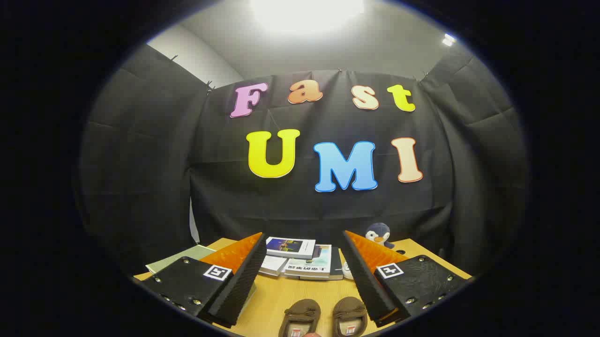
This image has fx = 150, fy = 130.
(1) Based on this photo, what's the distance between the small penguin plush located at (378, 234) and the spot at (371, 184)?
Solution: The distance from the small penguin plush located at (378, 234) to the spot at (371, 184) is 32.4 cm.
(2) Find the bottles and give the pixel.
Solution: I can't spot any bottles.
